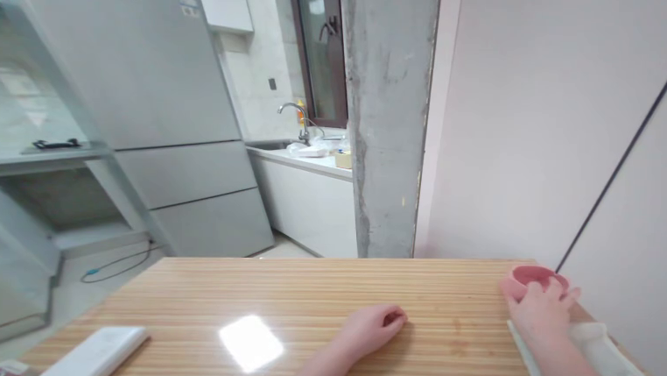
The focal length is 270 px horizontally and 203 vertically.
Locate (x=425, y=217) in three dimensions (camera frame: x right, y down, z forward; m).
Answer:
(0.279, 0.115, 0.774)

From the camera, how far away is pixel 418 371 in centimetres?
29.8

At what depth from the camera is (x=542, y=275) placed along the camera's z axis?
41.0 centimetres

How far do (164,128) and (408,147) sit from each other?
3.714ft

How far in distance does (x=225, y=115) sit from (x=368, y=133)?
36.65 inches

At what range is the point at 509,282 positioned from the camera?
15.66 inches

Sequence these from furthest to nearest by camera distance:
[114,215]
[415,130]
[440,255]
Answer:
[114,215], [440,255], [415,130]

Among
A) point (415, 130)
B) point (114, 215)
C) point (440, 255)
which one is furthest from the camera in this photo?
point (114, 215)

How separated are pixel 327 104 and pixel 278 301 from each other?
2.066 metres

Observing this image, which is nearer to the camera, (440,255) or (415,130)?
(415,130)

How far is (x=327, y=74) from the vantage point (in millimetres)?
2064

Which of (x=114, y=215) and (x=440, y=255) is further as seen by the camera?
(x=114, y=215)

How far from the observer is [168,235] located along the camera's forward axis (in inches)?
60.06

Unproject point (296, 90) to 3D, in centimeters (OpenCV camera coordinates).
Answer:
(-23.6, -89.1, 220.6)

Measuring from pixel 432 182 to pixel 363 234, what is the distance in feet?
1.253

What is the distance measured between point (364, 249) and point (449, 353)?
675 mm

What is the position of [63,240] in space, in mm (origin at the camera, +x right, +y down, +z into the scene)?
(-1970, 542, 2290)

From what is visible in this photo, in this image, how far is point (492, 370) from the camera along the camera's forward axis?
28.3cm

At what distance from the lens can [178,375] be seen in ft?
1.150

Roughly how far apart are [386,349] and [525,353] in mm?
193

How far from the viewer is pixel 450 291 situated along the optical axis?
44.9 cm

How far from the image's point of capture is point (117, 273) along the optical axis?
75.17 inches
